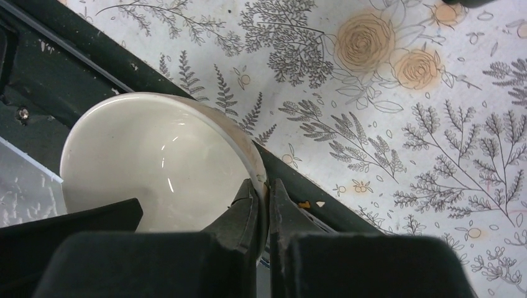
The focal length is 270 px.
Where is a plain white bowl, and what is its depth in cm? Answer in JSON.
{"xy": [158, 150], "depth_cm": 16.8}
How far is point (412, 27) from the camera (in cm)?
18.1
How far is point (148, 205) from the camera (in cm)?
18.1
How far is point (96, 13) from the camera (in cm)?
22.4
